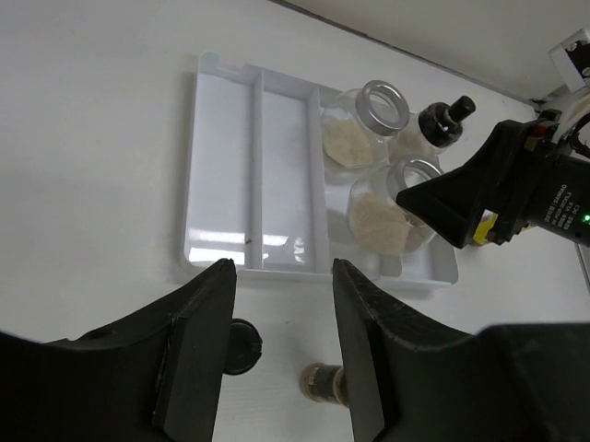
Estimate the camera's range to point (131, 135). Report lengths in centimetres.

Looks like 39.0 cm.

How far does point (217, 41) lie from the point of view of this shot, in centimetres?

48.2 cm from the camera.

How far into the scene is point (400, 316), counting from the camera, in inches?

I'd estimate 3.3 in.

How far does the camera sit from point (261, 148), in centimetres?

Roughly 44.0 cm from the viewpoint.

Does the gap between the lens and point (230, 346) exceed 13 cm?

Yep.

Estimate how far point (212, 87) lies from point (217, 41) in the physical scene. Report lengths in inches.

About 3.1 in.

